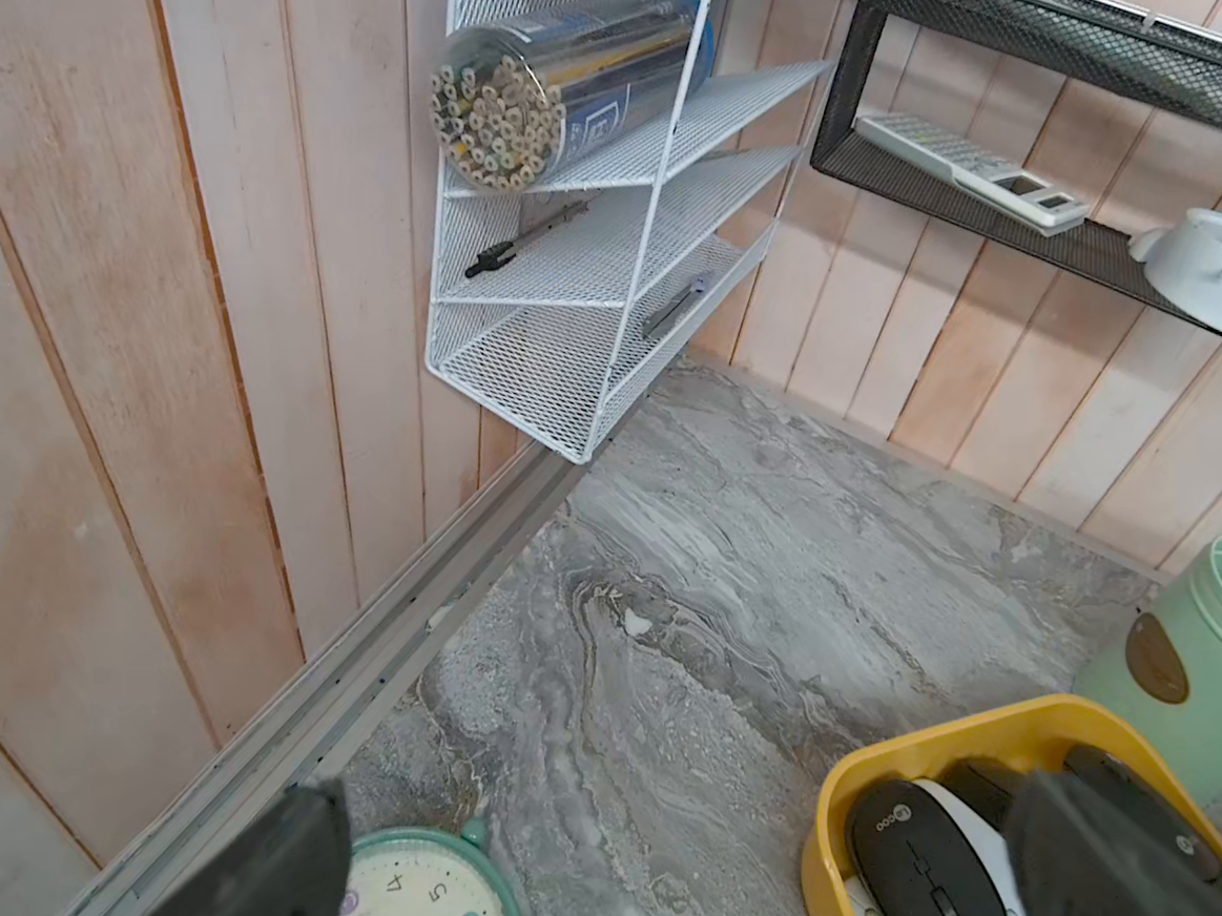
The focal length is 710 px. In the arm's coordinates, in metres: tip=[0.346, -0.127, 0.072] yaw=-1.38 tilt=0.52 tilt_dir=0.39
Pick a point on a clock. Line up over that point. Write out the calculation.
Clock: pixel (429, 891)
Spot straight below the gripper: (749, 488)
Offset right in the picture ≈ -0.151 m
Offset up in the picture ≈ -0.160 m
Picture right, in the arm's axes = (cos(yaw), sin(yaw)) = (cos(-1.38), sin(-1.38)) = (0.190, -0.982)
Picture up, in the arm's axes = (-sin(yaw), cos(yaw)) = (0.982, 0.190)
Move = offset right * picture right + offset up * picture up = -0.151 * (0.190, -0.982) + (-0.160) * (0.982, 0.190) = (-0.186, 0.118) m
Goal = tip + move = (0.346, -0.127) + (-0.186, 0.118) = (0.160, -0.009) m
Length of the move = sqrt((-0.186)^2 + 0.118^2) = 0.220 m
Lined up to begin with (within 0.02 m)? 0.220 >= 0.02, so no
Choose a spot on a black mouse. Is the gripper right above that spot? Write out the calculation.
Black mouse: pixel (926, 877)
Spot straight below the gripper: (749, 488)
Offset right in the picture ≈ 0.089 m
Offset up in the picture ≈ -0.156 m
Picture right, in the arm's axes = (cos(yaw), sin(yaw)) = (cos(-1.38), sin(-1.38)) = (0.190, -0.982)
Picture up, in the arm's axes = (-sin(yaw), cos(yaw)) = (0.982, 0.190)
Move = offset right * picture right + offset up * picture up = 0.089 * (0.190, -0.982) + (-0.156) * (0.982, 0.190) = (-0.136, -0.117) m
Goal = tip + move = (0.346, -0.127) + (-0.136, -0.117) = (0.210, -0.244) m
Length of the move = sqrt((-0.136)^2 + (-0.117)^2) = 0.179 m
Lined up (within 0.02 m)? 0.179 >= 0.02, so no
